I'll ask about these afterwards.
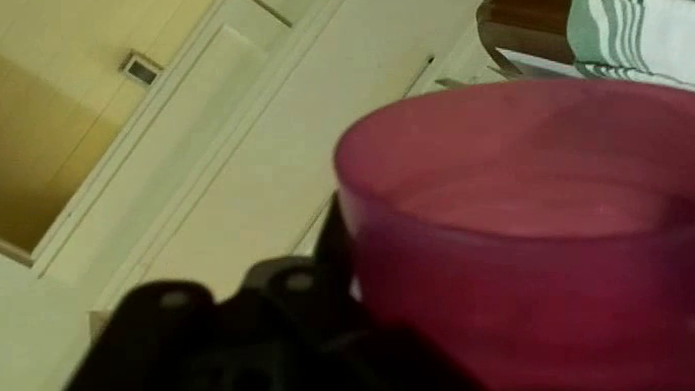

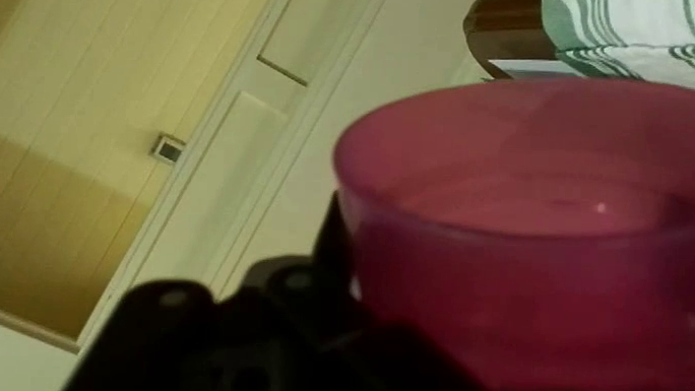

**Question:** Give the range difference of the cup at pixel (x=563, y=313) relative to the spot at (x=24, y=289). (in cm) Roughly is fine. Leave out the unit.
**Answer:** -257

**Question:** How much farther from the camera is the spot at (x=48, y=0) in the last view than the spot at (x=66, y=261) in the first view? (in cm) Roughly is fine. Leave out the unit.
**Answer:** 70

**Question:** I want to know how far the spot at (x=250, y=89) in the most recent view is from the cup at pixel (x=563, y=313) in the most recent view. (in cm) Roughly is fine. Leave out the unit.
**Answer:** 187

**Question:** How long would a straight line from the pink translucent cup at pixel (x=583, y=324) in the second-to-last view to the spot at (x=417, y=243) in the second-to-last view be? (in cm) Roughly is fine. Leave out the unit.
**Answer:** 3

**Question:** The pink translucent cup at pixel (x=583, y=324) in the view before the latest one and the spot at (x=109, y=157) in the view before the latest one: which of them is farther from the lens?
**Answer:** spot at (x=109, y=157) in the view before the latest one

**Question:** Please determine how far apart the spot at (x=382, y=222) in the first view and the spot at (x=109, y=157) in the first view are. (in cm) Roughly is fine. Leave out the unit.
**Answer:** 184

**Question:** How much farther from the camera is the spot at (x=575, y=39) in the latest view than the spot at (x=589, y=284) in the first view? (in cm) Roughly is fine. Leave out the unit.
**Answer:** 53

